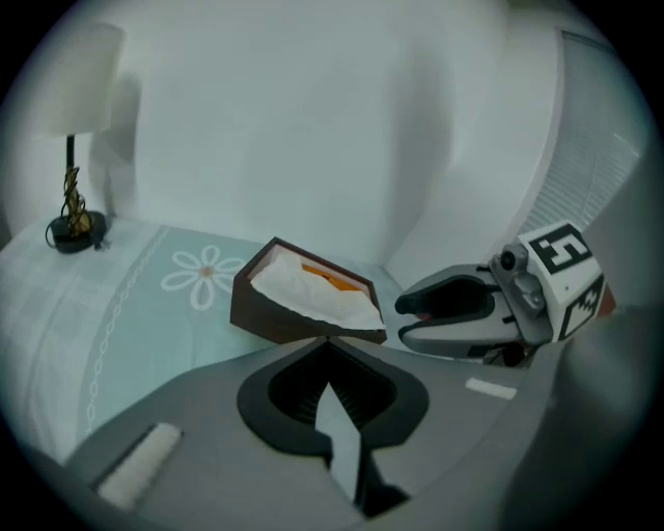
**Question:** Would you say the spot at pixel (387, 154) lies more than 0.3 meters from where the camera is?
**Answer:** yes

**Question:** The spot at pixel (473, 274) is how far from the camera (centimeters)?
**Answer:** around 13.2 centimeters

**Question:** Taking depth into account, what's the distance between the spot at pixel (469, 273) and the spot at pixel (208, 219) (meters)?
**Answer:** around 0.476 meters

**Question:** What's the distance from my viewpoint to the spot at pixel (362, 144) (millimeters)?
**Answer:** around 324 millimeters

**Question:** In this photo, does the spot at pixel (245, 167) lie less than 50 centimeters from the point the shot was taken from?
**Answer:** yes

